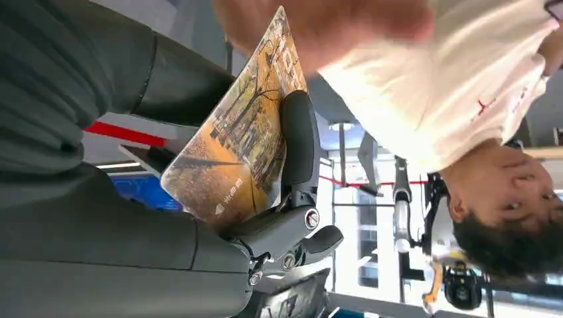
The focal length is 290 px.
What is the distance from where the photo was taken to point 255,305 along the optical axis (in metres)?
2.324

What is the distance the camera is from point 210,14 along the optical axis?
1.278 meters

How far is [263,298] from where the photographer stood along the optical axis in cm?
234.7

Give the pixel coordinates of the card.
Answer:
(239, 146)

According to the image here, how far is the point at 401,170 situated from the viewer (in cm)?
169.0

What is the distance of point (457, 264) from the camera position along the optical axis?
1545 mm

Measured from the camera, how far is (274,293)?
7.940 feet
